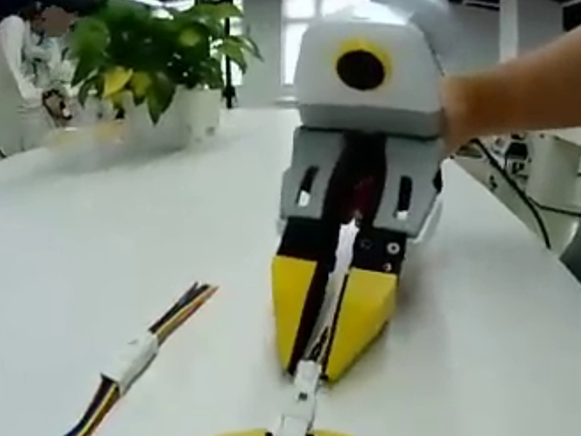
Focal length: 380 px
<question>I'm trying to tell which is farther from the camera, the spot at pixel 202,292 or the spot at pixel 343,368.</question>
<answer>the spot at pixel 202,292</answer>
<question>So how far away from us is the spot at pixel 135,267 in this picture, in millimeters?</question>
<answer>249 mm</answer>
<question>What distance separates the spot at pixel 551,166 from the camera, in millimeters?</question>
<answer>2934 mm</answer>
<question>what depth is the spot at pixel 29,251 at
I need it in millimeters.</question>
<answer>272 mm</answer>
